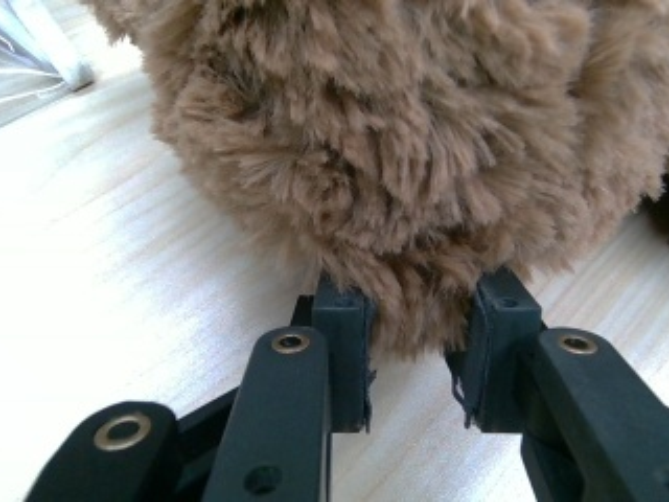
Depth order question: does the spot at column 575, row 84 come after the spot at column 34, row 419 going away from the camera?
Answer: Nope
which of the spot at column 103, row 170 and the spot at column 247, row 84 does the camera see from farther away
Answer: The spot at column 103, row 170
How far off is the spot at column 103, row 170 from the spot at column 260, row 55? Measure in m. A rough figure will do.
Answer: Approximately 0.11m
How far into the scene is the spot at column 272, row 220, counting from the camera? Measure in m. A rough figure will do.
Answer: Approximately 0.09m
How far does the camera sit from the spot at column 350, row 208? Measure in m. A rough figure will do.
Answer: Approximately 0.08m
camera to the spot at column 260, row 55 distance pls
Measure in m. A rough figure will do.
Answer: Approximately 0.07m
